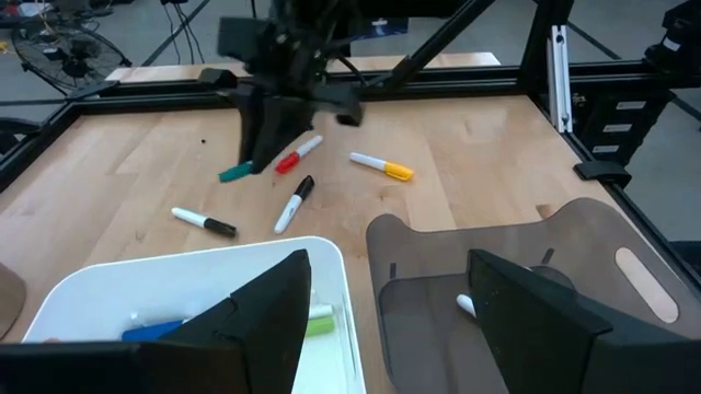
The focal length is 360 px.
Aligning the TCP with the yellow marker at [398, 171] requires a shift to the right.
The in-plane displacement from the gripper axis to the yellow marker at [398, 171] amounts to 4.2 cm right and 5.7 cm down.
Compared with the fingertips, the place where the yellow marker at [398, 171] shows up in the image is higher.
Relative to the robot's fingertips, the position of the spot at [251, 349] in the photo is lower.
